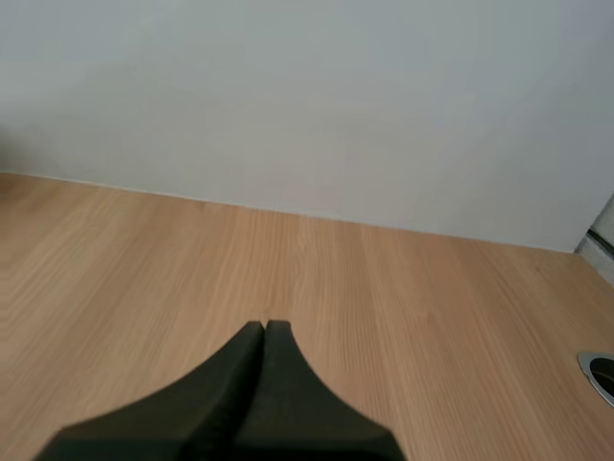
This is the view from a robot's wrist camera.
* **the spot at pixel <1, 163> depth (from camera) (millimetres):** 473
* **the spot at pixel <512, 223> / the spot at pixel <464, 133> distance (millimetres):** 158
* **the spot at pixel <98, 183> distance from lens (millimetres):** 485
